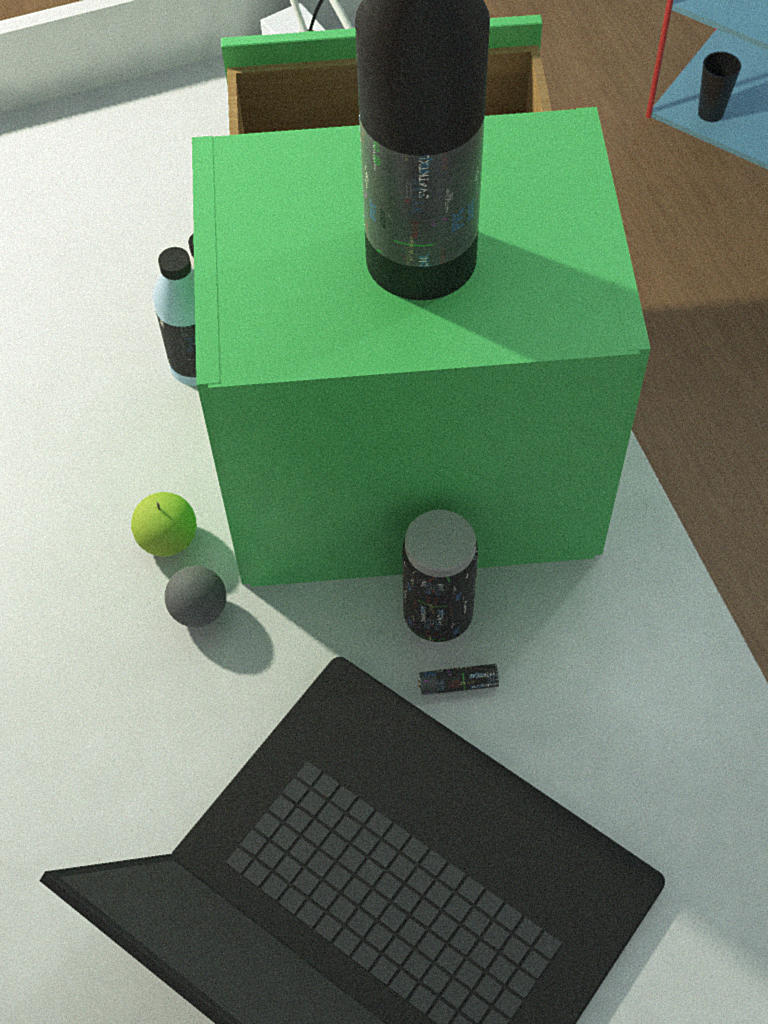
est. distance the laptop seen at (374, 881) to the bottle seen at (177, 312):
1.8 ft
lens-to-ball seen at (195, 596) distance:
4.2 ft
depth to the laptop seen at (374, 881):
3.9 ft
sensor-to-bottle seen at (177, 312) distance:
4.5 ft
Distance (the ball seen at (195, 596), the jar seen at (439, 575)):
0.8 ft
